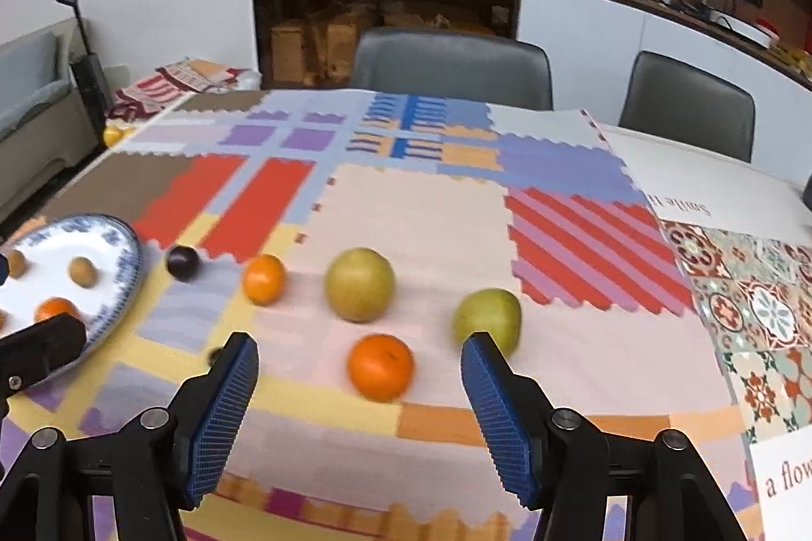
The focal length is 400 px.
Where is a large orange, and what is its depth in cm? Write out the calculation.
Position in the image: (380, 363)
Opposite edges: (350, 352), (410, 382)
Apparent size = √((410 − 350)² + (382 − 352)²) = 67 px
Physical size ≈ 3.9 cm
Distance from the camera = focal length × physical size ÷ apparent size = 400 × 3.9 ÷ 67 = 23.3 cm
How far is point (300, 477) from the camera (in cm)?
19.1
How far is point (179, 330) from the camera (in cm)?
27.0
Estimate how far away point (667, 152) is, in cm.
53.5
